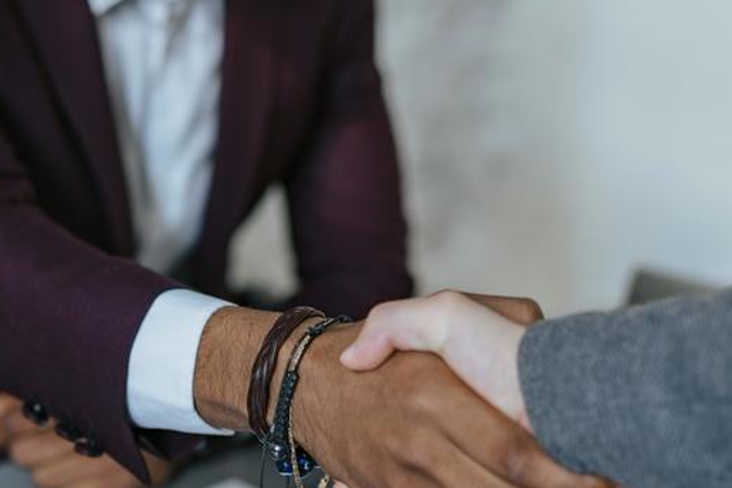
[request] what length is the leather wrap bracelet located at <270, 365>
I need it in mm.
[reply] 66 millimetres.
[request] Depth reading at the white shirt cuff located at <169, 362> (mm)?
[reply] 915 millimetres.
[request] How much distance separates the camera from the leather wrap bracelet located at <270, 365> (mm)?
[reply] 875 millimetres.
